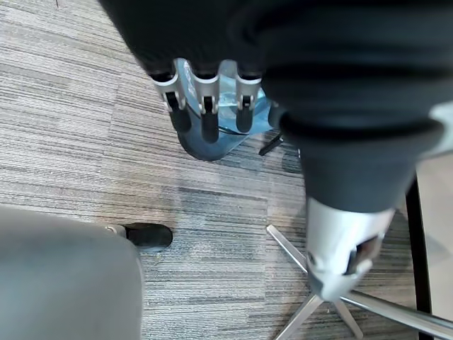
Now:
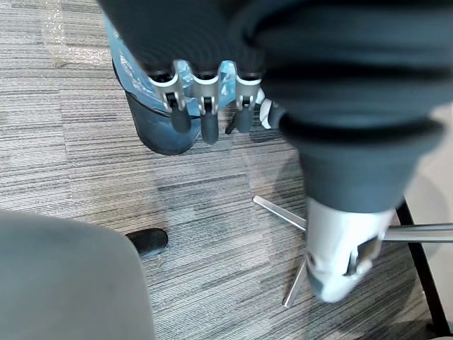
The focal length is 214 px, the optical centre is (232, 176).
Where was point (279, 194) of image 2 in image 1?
[295, 231]
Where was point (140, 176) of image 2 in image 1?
[166, 171]
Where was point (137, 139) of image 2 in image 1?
[175, 136]
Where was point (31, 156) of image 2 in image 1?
[77, 124]
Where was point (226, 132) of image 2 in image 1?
[260, 153]
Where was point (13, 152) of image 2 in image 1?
[63, 116]
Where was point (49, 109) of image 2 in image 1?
[107, 87]
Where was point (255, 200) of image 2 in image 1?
[268, 229]
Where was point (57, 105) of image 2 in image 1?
[115, 85]
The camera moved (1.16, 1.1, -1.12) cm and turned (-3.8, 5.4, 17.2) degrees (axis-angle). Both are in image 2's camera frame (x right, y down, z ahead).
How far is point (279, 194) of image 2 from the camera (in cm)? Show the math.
Same point in image 1: (295, 231)
Lens distortion: small
With the camera's turn undone = (295, 231) rotated by (3.8, -5.4, -17.2) degrees = (284, 198)
Shift in x = 284 − 279 = 5 px, too small to triangulate
Depth ≈ 71.1 cm
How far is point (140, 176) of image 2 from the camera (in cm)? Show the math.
Same point in image 1: (166, 171)
Lens distortion: small
With the camera's turn undone = (166, 171) rotated by (3.8, -5.4, -17.2) degrees = (143, 180)
Shift in y = 180 − 176 = 4 px, too small to triangulate
Depth ≈ 55.9 cm
